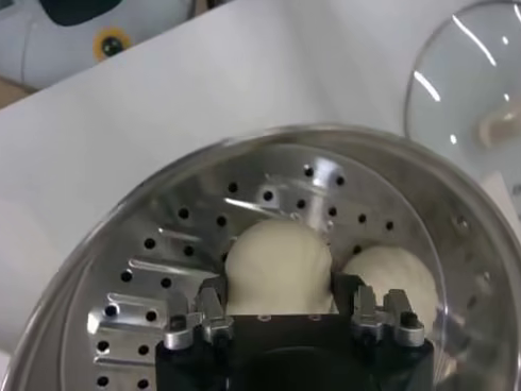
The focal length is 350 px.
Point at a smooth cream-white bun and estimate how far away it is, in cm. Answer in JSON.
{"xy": [388, 268], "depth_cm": 24.3}
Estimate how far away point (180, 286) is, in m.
0.224
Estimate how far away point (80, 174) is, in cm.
34.0
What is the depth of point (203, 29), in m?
0.360
